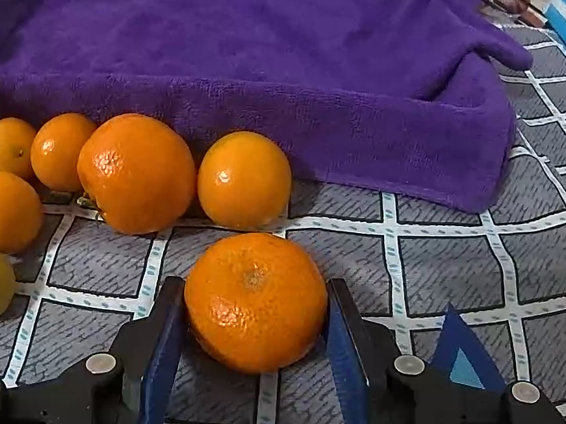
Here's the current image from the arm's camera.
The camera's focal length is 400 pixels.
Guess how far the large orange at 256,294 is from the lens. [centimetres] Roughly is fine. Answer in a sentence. From where the picture was taken, the large orange at 256,294 is about 10 centimetres away.
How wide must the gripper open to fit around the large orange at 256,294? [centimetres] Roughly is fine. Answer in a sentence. The breadth of the large orange at 256,294 is about 4 centimetres.
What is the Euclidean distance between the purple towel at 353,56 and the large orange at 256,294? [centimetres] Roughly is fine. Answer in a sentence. The straight-line distance between the purple towel at 353,56 and the large orange at 256,294 is 16 centimetres.
